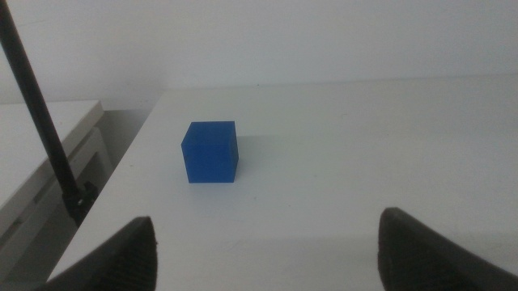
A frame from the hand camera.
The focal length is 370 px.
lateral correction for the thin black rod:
Left
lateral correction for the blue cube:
Left
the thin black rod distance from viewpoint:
36.6 centimeters
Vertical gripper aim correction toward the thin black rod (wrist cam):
Up
